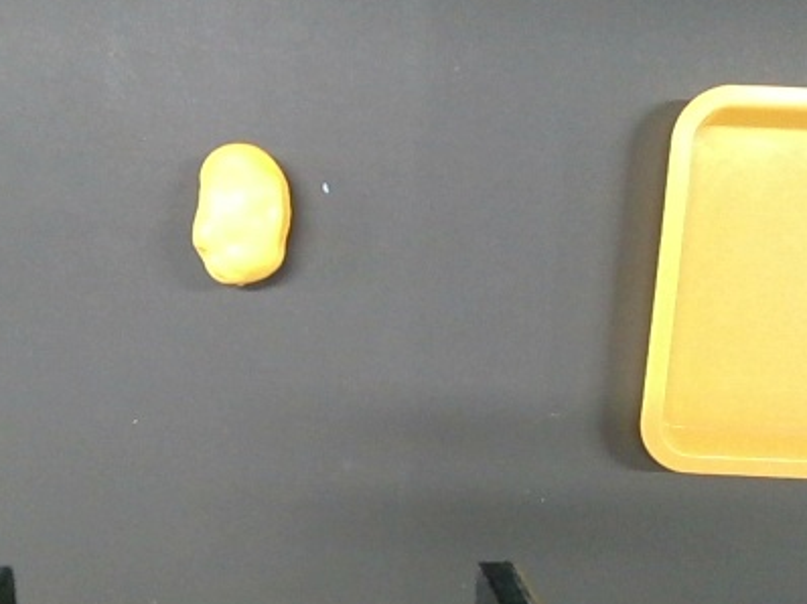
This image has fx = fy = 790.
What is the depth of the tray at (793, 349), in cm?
53.7
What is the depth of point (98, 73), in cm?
54.5
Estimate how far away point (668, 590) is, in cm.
58.9
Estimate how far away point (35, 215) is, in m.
0.562
